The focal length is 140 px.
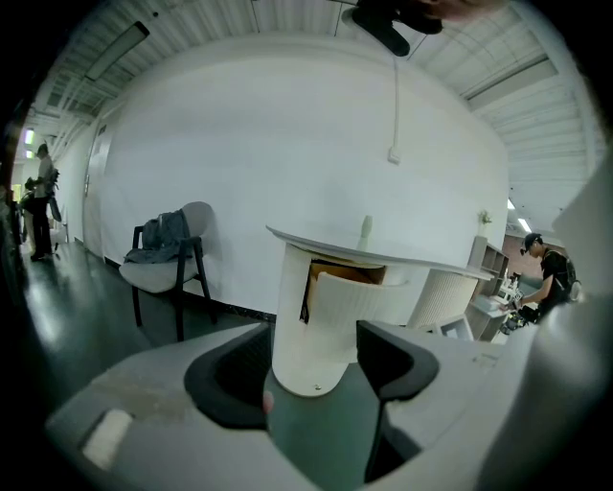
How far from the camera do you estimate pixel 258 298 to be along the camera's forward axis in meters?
0.96

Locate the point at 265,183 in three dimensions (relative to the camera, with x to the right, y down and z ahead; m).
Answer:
(-0.265, -0.396, 0.796)

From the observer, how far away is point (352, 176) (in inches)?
31.59

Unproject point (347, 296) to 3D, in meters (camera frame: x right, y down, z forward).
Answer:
(0.069, 0.088, 0.260)

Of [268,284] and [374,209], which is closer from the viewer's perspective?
[374,209]

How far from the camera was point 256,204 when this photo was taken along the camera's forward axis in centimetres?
82.1

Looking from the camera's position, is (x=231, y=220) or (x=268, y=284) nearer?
(x=231, y=220)

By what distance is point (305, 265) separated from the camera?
401 millimetres

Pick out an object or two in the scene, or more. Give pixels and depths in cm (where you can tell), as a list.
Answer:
- open drawer (350,302): 26.1 cm
- chair (153,276)

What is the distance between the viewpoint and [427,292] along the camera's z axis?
2.143 feet

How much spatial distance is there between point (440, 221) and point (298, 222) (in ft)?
3.50

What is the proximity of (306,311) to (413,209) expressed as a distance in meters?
0.96

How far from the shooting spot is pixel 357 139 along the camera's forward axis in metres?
0.75

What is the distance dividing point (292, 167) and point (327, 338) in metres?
0.85

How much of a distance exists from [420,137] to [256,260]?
1.46m

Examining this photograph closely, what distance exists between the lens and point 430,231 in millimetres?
891

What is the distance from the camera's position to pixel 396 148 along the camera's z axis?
0.74 metres
